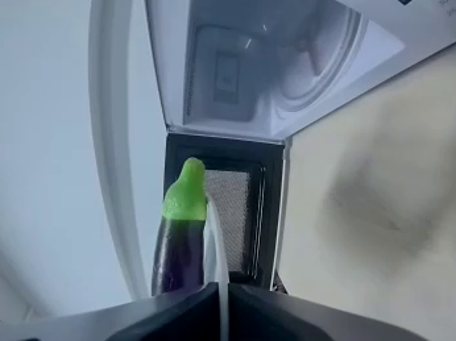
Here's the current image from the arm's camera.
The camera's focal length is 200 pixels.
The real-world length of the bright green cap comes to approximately 3.4 centimetres.
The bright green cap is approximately 2.1 centimetres in width.
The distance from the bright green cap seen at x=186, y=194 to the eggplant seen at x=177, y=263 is 4.6 centimetres.
